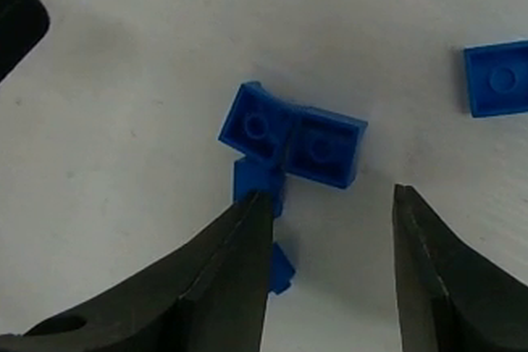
If the picture were rotated 90 degrees clockwise, would the square blue lego at pixel column 502, row 73 appear below or above the tiny blue brick at pixel column 259, row 123?

below

To widen the gap between the tiny blue brick at pixel column 259, row 123 and the square blue lego at pixel column 502, row 73 by moving only the tiny blue brick at pixel column 259, row 123, should it be shoved right or left in the image?

left

